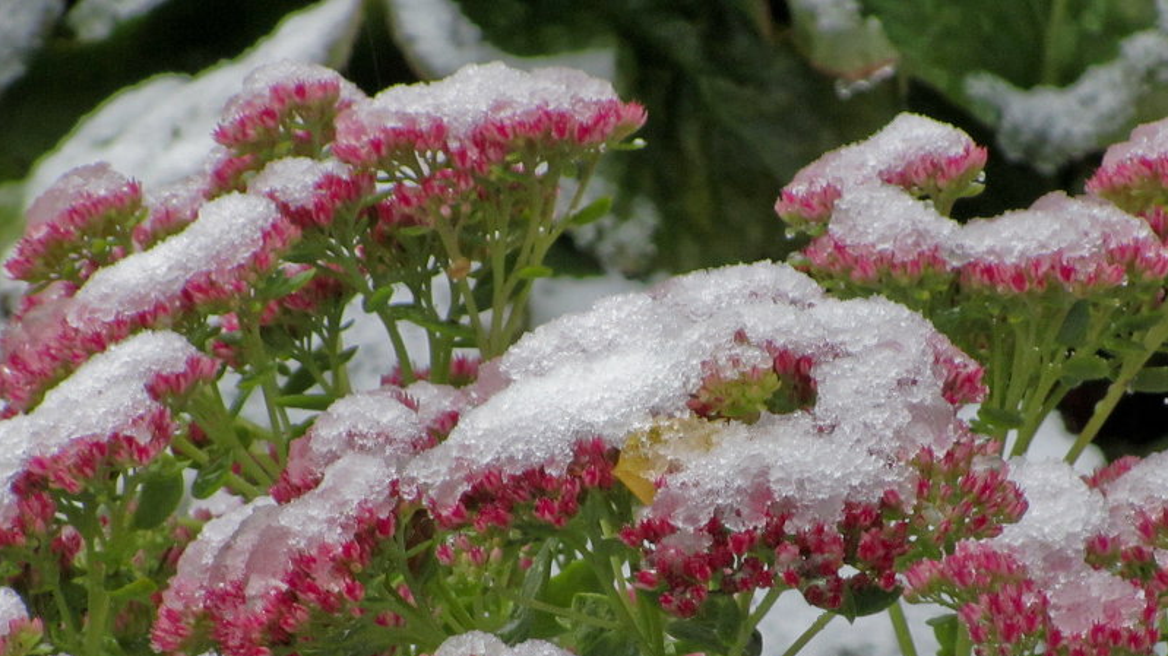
Operator: Which has the larger depth value, the clump of snow on flowers at <731, 437> or the pink flower cluster at <945, 249>?
Robot: the pink flower cluster
Operator: Give me a length estimate for the clump of snow on flowers at <731, 437>.
Robot: about 9.2 centimeters
Operator: Q: distance between the clump of snow on flowers at <731, 437> and the pink flower cluster at <945, 249>?
Robot: about 8.3 centimeters
